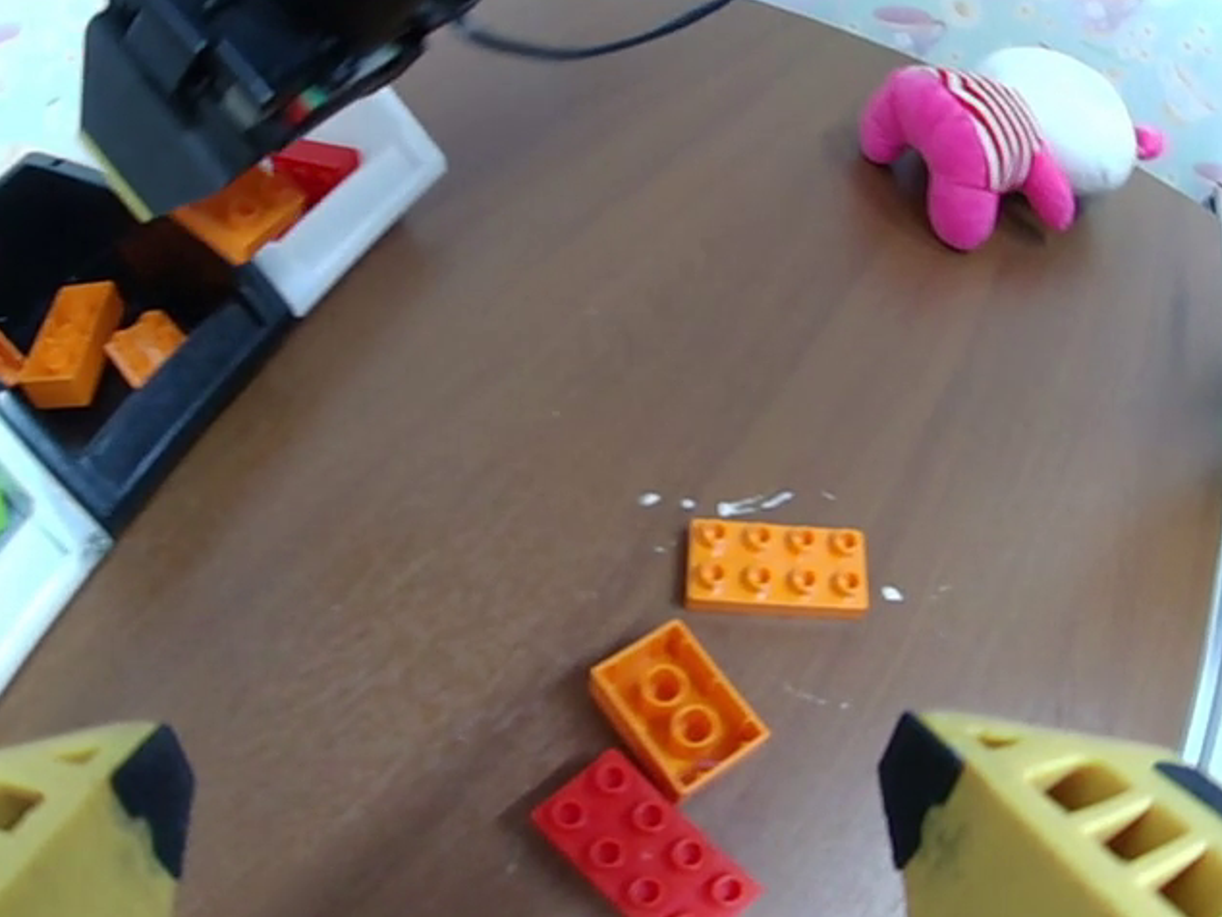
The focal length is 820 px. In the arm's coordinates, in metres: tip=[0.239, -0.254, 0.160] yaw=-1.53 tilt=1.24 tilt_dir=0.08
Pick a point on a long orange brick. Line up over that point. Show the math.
Long orange brick: pixel (780, 566)
Going straight down, the gripper lands at: (565, 915)
Gap right in the picture ≈ 0.078 m
Gap up in the picture ≈ 0.112 m
Picture right, in the arm's axes = (cos(yaw), sin(yaw)) = (cos(-1.53), sin(-1.53)) = (0.041, -0.999)
Picture up, in the arm's axes = (-sin(yaw), cos(yaw)) = (0.999, 0.041)
Move = gap right × picture right + gap up × picture up = 0.078 × (0.041, -0.999) + 0.112 × (0.999, 0.041) = (0.115, -0.073) m
Goal = tip + move = (0.239, -0.254) + (0.115, -0.073) = (0.354, -0.327) m
Length of the move = √(0.115² + (-0.073)²) = 0.136 m
Already lined up (within 0.02 m)? 0.136 ≥ 0.02, so no
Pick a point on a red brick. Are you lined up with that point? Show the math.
Red brick: pixel (645, 850)
Going straight down, the gripper lands at: (565, 915)
Gap right in the picture ≈ 0.023 m
Gap up in the picture ≈ 0.016 m
Picture right, in the arm's axes = (cos(yaw), sin(yaw)) = (cos(-1.53), sin(-1.53)) = (0.041, -0.999)
Picture up, in the arm's axes = (-sin(yaw), cos(yaw)) = (0.999, 0.041)
Move = gap right × picture right + gap up × picture up = 0.023 × (0.041, -0.999) + 0.016 × (0.999, 0.041) = (0.017, -0.022) m
Goal = tip + move = (0.239, -0.254) + (0.017, -0.022) = (0.256, -0.276) m
Length of the move = √(0.017² + (-0.022)²) = 0.028 m
Lined up (within 0.02 m)? 0.028 ≥ 0.02, so no
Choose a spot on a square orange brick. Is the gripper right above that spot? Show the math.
Square orange brick: pixel (678, 705)
Going straight down, the gripper lands at: (565, 915)
Gap right in the picture ≈ 0.036 m
Gap up in the picture ≈ 0.062 m
Picture right, in the arm's axes = (cos(yaw), sin(yaw)) = (cos(-1.53), sin(-1.53)) = (0.041, -0.999)
Picture up, in the arm's axes = (-sin(yaw), cos(yaw)) = (0.999, 0.041)
Move = gap right × picture right + gap up × picture up = 0.036 × (0.041, -0.999) + 0.062 × (0.999, 0.041) = (0.063, -0.033) m
Goal = tip + move = (0.239, -0.254) + (0.063, -0.033) = (0.302, -0.287) m
Length of the move = √(0.063² + (-0.033)²) = 0.071 m
Lined up (within 0.02 m)? 0.071 ≥ 0.02, so no
